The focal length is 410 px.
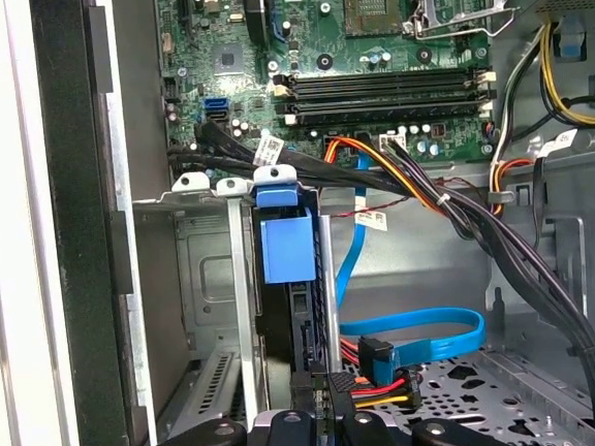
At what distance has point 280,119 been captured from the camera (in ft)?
1.00

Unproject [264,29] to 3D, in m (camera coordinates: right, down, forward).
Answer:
(-0.021, -0.123, 0.262)

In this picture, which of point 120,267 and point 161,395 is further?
point 161,395

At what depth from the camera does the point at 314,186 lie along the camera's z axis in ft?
0.83

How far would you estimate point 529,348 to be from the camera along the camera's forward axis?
29.4 centimetres

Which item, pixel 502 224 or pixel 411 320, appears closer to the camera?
pixel 411 320

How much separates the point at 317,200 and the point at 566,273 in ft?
0.56

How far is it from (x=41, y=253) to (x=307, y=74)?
0.25 meters

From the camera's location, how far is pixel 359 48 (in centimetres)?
30.8

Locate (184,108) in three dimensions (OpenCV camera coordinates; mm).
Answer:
(-83, -83, 301)

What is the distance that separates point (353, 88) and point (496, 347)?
232 mm

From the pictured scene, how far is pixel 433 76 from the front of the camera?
305mm

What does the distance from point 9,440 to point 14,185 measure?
8.09 inches

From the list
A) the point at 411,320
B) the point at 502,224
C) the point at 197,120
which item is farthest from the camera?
the point at 197,120

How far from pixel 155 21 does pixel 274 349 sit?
0.26 m

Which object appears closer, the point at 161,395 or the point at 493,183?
the point at 161,395

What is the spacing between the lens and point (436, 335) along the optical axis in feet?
1.09

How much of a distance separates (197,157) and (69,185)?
0.414 ft

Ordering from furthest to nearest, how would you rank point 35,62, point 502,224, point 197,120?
point 197,120 > point 502,224 > point 35,62

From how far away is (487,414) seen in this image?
22.6 cm

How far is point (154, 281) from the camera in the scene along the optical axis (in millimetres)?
245

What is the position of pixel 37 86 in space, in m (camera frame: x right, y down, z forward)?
(-0.093, -0.049, 0.146)

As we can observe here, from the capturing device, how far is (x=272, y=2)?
289 millimetres
